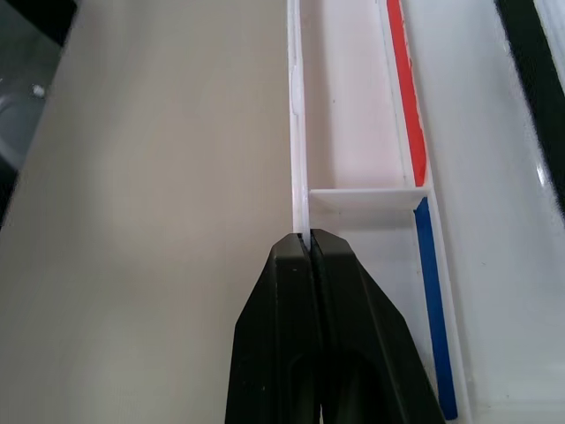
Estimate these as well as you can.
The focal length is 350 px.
Is the point at (346, 110) less than 88 millimetres away from where the picture was taken? (Y/N) Answer: N
Depth of the point at (337, 87) from the viewer? Answer: approx. 134 millimetres
Is it more than 59 millimetres from the camera to the point at (442, 177)? (Y/N) Answer: Y
